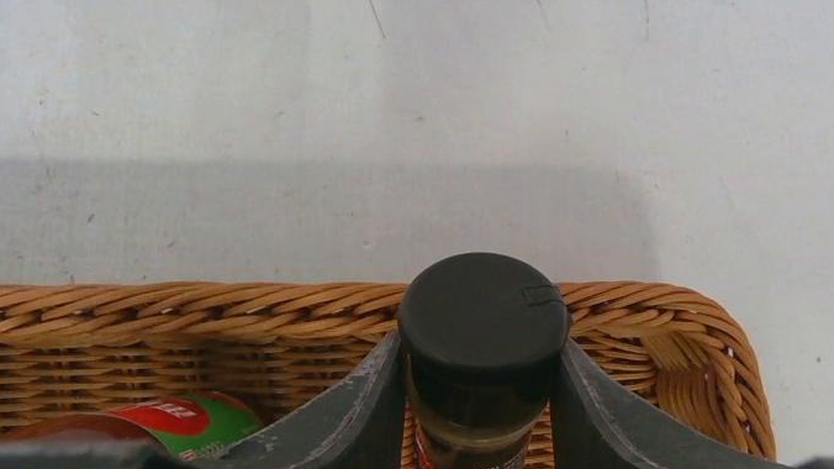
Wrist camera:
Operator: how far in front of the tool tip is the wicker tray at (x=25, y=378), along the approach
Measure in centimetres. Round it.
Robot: It's 2 centimetres.
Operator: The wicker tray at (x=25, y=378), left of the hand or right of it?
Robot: Left.
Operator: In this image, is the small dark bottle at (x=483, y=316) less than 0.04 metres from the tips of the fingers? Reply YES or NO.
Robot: YES
